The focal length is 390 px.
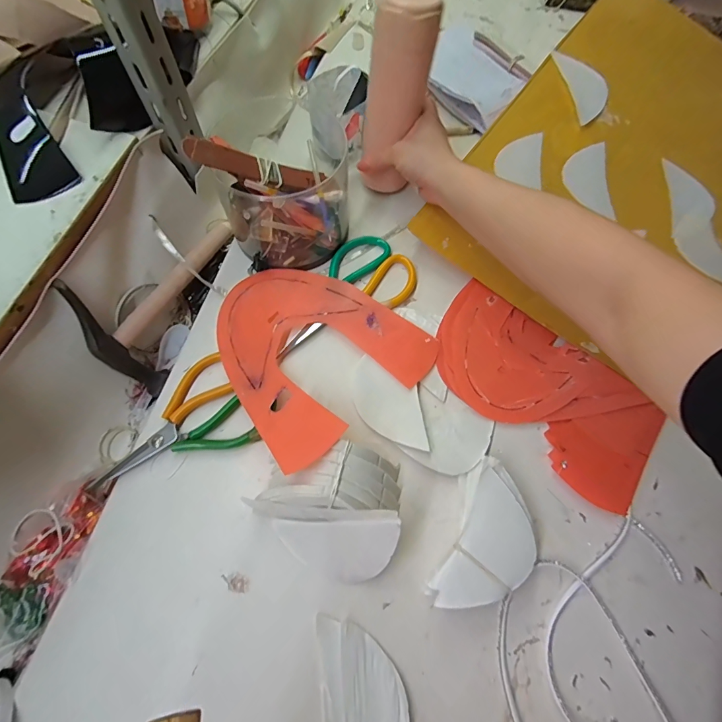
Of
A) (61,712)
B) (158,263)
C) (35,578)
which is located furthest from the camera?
(158,263)

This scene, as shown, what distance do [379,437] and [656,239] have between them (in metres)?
0.449

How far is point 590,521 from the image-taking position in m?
0.380

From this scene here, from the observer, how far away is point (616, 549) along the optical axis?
1.218ft

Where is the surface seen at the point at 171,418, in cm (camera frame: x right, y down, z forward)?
(-19.5, 5.9, 39.9)

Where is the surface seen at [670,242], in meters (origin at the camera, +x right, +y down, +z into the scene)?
(0.401, -0.153, 0.504)

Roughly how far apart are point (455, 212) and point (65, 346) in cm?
43.6

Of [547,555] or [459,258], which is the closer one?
[547,555]

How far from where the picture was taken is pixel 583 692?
1.091 ft

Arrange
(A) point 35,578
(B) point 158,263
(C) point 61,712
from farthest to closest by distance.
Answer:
(B) point 158,263 > (A) point 35,578 > (C) point 61,712

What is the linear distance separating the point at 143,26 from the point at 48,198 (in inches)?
7.19

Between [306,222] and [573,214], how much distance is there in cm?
27.3

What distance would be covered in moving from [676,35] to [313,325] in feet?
2.341

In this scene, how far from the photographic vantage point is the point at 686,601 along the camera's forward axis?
35.7 centimetres

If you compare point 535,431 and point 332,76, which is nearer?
point 535,431

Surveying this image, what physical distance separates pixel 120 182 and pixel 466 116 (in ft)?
1.528

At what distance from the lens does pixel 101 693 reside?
322 millimetres

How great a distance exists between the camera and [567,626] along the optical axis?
1.146 feet

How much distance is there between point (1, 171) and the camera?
39.2 centimetres

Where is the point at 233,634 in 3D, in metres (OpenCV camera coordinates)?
(-0.112, 0.239, 0.340)

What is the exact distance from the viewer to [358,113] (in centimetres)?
46.4

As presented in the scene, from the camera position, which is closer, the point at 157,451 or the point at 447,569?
the point at 447,569

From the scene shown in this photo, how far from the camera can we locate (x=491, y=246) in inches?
15.11
